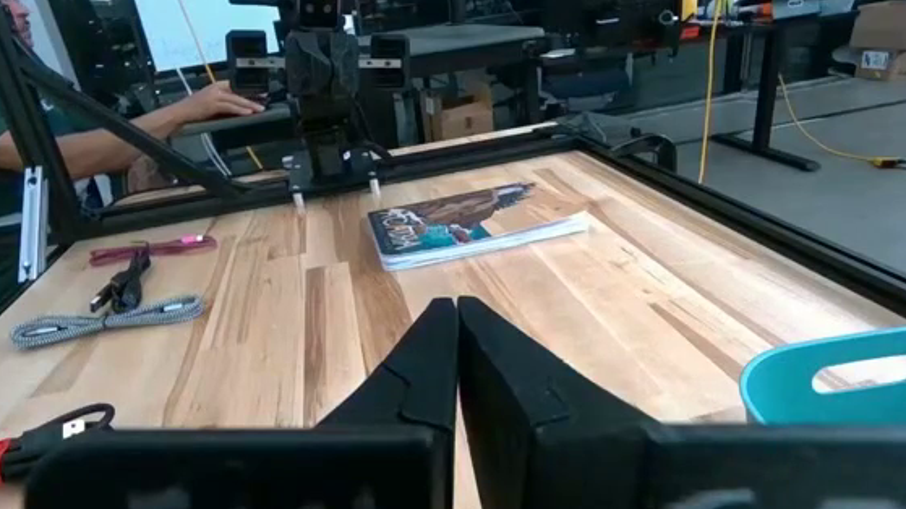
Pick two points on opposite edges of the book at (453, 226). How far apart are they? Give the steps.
Physical span ≈ 24.0 cm
Endpoints: (376, 242), (583, 201)
Span in pixels = √((583 − 376)² + (242 − 201)²) = 211 px
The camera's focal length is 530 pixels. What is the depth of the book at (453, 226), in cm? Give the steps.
Distance = focal length × physical span ÷ span in pixels = 530 × 24.0 ÷ 211 = 60.3 cm
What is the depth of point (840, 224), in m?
2.09
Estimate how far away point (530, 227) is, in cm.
53.5
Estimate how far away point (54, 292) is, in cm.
55.9
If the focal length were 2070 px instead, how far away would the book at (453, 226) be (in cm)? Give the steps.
Distance = focal length × physical span ÷ span in pixels = 2070 × 24.0 ÷ 211 = 235.5 cm
